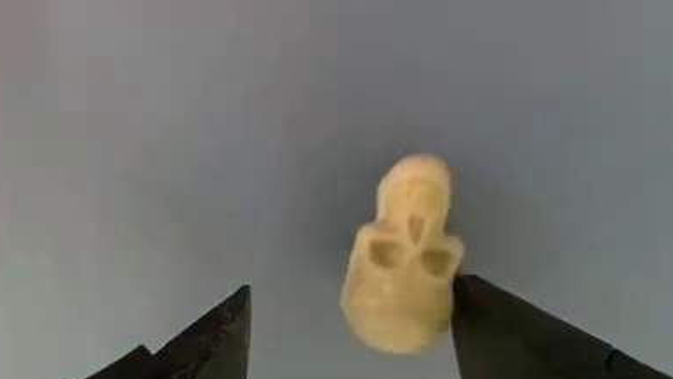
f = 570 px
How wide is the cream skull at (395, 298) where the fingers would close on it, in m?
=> 0.019
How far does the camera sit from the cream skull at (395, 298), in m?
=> 0.100
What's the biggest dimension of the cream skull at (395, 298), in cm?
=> 3.6
